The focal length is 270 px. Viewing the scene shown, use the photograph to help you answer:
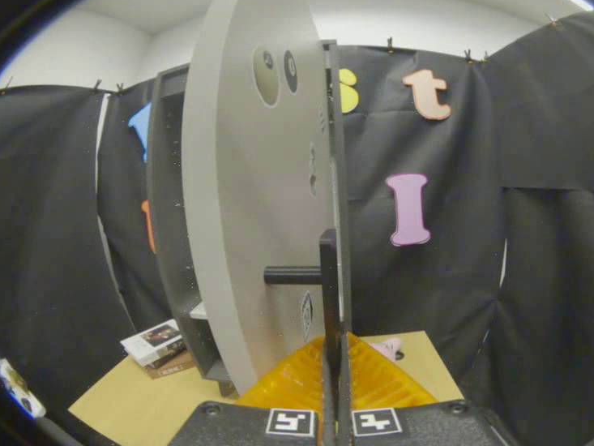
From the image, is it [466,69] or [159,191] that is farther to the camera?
[466,69]

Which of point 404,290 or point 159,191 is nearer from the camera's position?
point 159,191

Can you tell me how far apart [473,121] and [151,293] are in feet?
5.67

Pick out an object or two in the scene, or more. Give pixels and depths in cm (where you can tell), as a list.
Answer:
- light wooden table (143, 411)
- shoe (390, 347): 71.4 cm

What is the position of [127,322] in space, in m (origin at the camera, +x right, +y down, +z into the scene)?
(-0.920, 0.564, 1.101)

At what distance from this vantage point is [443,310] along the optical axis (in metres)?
1.03

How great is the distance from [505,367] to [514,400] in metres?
0.21

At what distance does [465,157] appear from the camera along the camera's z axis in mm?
937

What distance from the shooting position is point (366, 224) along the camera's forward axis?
1.02 metres

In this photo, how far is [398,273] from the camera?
103.2cm

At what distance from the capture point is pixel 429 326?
104.9 cm

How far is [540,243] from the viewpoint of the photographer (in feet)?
2.26

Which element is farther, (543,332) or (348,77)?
(348,77)

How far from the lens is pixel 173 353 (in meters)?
0.73

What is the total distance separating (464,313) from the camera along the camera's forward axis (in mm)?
1009

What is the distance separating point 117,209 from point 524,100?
185.7cm

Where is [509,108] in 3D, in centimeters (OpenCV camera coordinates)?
(86.4, -59.5, 75.2)

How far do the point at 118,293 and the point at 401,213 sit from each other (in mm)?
1416
